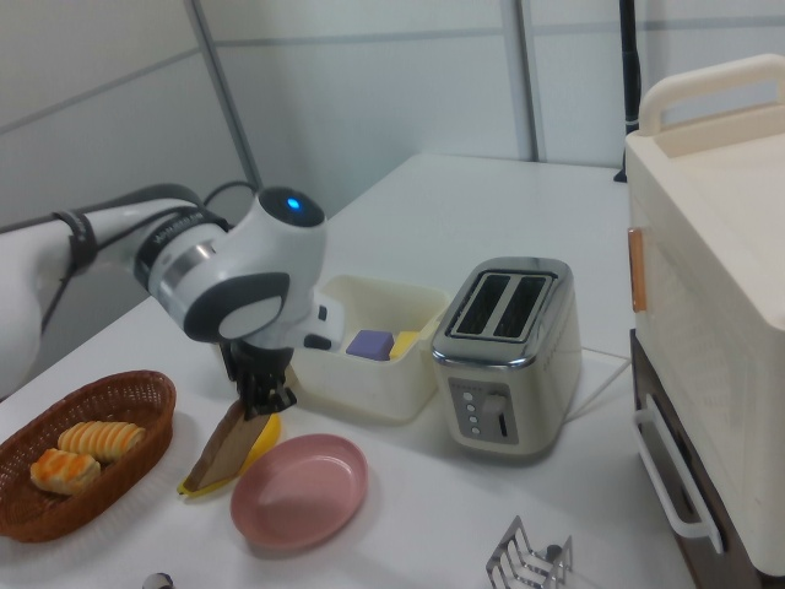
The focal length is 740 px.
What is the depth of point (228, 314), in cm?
70.4
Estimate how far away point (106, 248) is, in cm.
71.6
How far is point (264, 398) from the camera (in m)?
0.95
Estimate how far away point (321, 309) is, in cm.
85.5
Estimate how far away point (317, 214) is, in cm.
75.0
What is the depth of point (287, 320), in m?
0.81
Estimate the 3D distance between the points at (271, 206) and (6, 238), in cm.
23.3
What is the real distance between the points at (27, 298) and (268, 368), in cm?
34.0
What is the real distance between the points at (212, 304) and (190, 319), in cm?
2.7
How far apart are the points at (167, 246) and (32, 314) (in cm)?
16.8
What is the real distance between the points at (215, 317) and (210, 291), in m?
0.03
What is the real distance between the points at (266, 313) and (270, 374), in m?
0.16
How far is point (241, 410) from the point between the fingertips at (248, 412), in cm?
1.2
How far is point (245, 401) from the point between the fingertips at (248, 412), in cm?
2.1
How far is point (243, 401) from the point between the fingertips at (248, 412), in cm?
2.5
